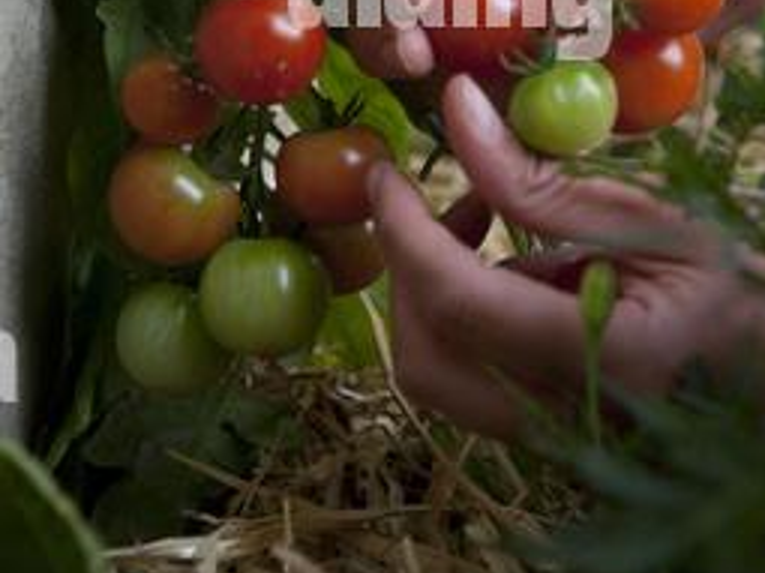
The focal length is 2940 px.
[request] Quick check: width of the orange ripening tomato seen at x=169, y=205 in cm? Digits only.
[reply] 3.5
[request] Give me the width of the green unripe tomato seen at x=265, y=298, please. Answer in cm. Digits only.
[reply] 3.3
